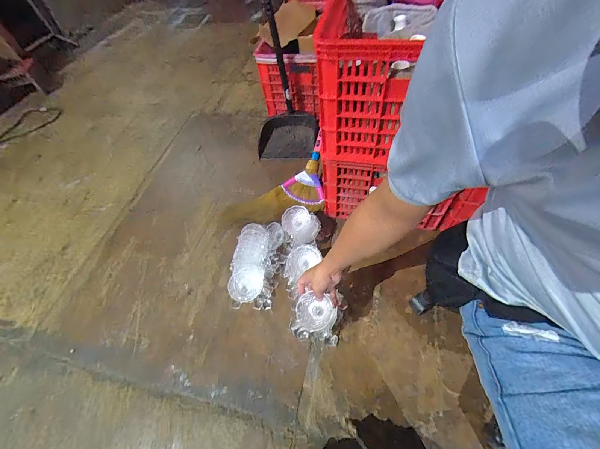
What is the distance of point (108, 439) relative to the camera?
2.344ft

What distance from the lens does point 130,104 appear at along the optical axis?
1.544m

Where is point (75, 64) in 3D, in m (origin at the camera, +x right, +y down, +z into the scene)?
(-1.181, -0.841, 1.443)

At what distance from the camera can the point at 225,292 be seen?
0.907 metres

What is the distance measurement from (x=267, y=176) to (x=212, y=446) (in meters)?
0.921

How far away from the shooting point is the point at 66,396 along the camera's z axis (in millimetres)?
783

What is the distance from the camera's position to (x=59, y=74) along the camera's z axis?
1.465 metres

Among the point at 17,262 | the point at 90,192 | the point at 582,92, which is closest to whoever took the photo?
the point at 582,92

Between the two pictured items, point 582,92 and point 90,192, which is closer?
point 582,92

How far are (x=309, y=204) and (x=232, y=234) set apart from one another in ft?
1.038

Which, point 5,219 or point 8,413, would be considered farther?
point 5,219

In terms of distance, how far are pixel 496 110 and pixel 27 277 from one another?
55.81 inches

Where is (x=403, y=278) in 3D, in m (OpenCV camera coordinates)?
(0.329, 0.171, 0.870)

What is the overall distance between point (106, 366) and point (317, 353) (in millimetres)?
630

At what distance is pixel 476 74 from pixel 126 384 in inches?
40.02

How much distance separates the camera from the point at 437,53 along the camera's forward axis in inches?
7.63

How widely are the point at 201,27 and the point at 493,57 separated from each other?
8.726 ft

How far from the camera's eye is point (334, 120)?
0.687 m

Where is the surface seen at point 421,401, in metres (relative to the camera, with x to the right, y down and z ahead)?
(0.313, 0.454, 0.707)

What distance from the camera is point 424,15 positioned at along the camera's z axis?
2.616 feet

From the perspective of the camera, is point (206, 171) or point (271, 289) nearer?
point (271, 289)

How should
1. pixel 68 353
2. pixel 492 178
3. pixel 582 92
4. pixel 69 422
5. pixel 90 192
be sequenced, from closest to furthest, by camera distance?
pixel 582 92
pixel 492 178
pixel 69 422
pixel 68 353
pixel 90 192

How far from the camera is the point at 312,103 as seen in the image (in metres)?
1.313
